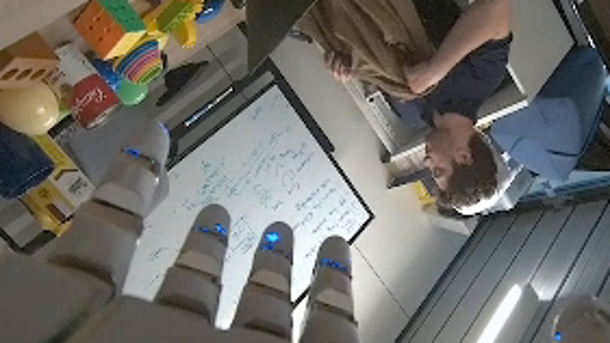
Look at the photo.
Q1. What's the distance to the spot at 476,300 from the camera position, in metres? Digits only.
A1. 2.409

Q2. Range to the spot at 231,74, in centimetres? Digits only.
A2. 229.6

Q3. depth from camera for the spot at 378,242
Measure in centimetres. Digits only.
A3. 267.3

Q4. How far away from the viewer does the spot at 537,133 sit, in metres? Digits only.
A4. 1.948

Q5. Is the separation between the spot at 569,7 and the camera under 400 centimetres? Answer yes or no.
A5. Yes

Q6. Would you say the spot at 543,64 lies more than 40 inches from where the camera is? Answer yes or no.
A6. Yes

